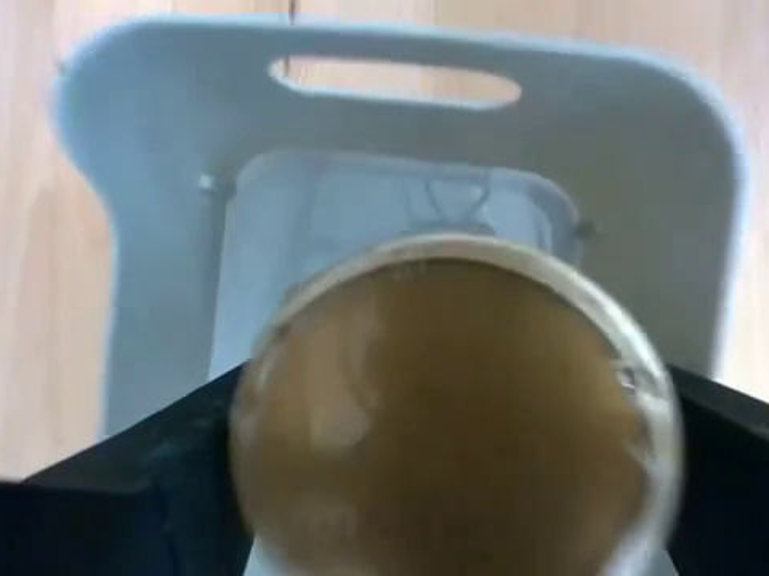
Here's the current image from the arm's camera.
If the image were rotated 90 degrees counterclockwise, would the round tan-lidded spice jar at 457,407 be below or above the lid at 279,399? above
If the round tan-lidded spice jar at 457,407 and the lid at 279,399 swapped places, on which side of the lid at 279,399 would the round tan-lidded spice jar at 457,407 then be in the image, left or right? left
